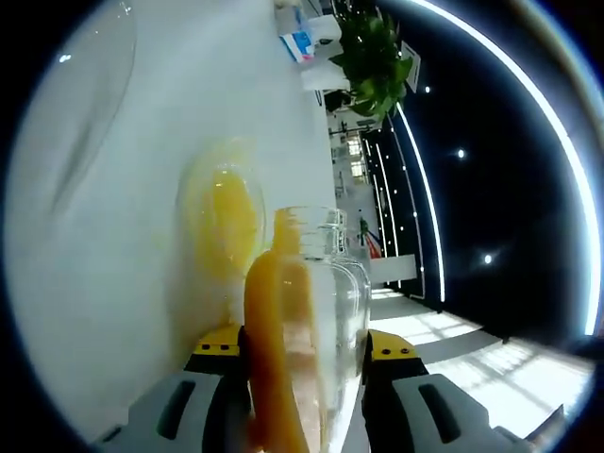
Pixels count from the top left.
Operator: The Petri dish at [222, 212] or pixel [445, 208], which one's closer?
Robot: The Petri dish at [222, 212]
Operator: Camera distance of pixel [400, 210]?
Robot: 468 centimeters
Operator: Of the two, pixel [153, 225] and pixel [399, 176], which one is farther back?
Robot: Pixel [399, 176]
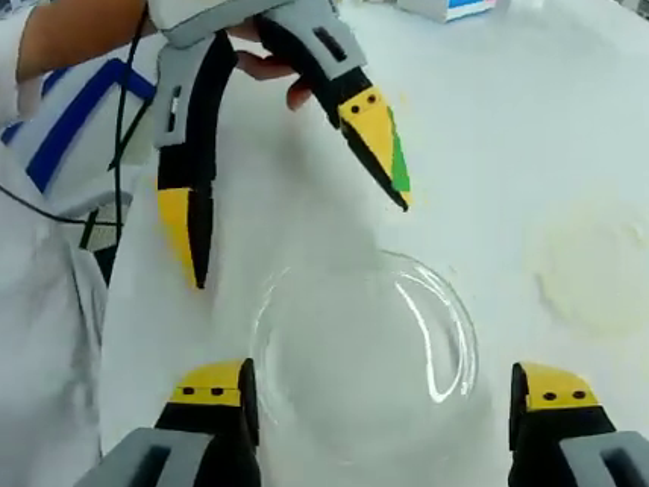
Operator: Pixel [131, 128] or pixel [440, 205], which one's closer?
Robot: Pixel [440, 205]
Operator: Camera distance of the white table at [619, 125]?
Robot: 20 centimeters
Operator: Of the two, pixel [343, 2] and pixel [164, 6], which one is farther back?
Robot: Pixel [343, 2]
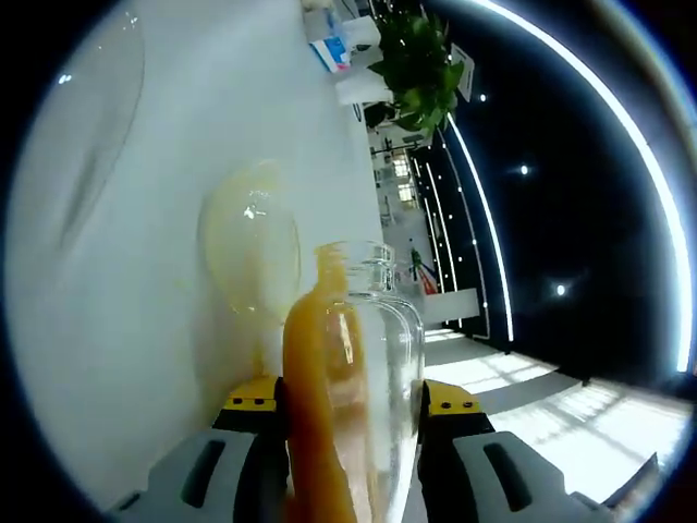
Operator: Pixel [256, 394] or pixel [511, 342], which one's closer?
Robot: Pixel [256, 394]
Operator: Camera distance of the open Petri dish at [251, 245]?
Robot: 12 centimeters
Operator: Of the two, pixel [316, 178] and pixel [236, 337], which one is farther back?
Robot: Pixel [316, 178]
